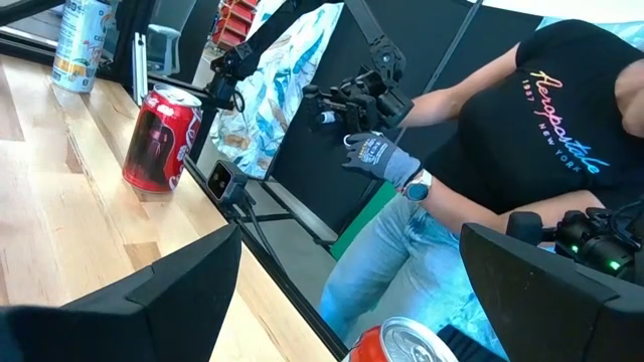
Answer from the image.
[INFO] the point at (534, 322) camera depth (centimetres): 7.5
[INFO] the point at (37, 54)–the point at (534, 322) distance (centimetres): 78.9
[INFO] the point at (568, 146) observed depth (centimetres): 50.0
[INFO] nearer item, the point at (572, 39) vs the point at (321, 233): point at (572, 39)
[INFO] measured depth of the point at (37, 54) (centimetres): 57.1
